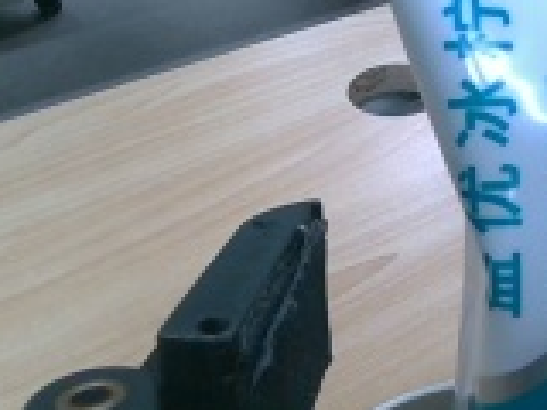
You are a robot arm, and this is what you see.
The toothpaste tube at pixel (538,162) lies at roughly 60 millimetres from the camera.
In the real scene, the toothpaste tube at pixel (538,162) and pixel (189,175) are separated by 297 millimetres, point to point.
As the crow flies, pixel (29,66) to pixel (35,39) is 118 millimetres.
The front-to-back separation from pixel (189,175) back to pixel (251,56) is 74 millimetres.
